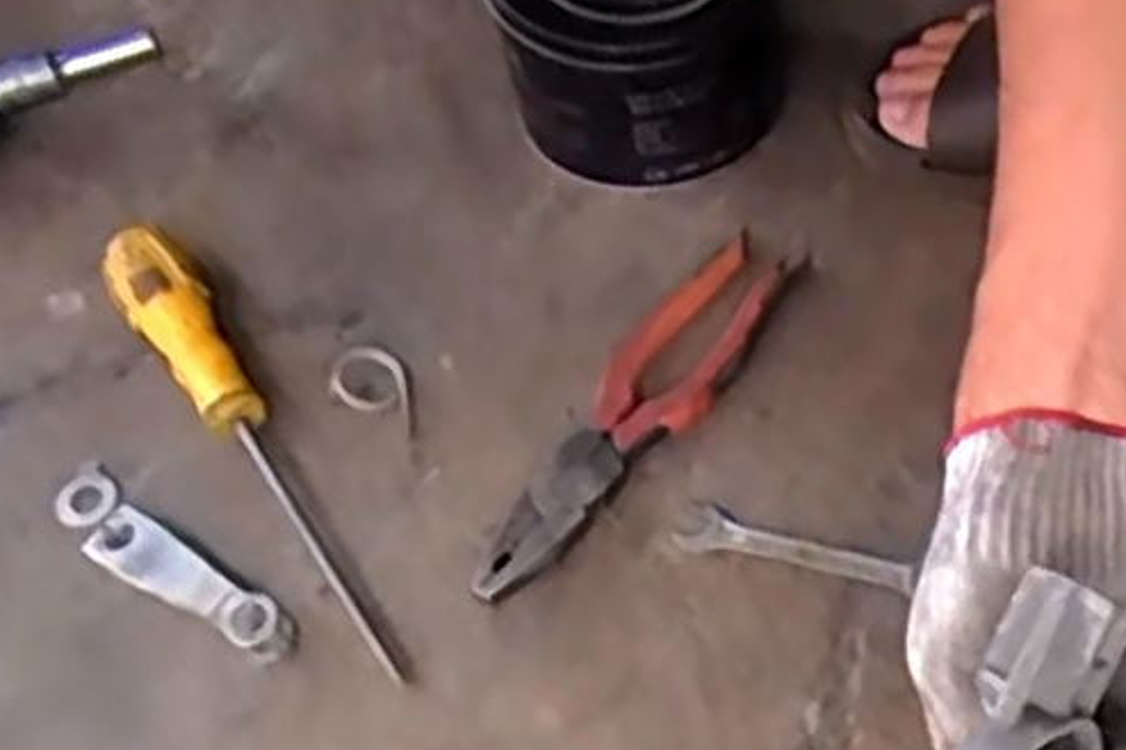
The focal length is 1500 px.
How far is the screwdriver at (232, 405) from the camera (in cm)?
59.5
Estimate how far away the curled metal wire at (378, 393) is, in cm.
61.5
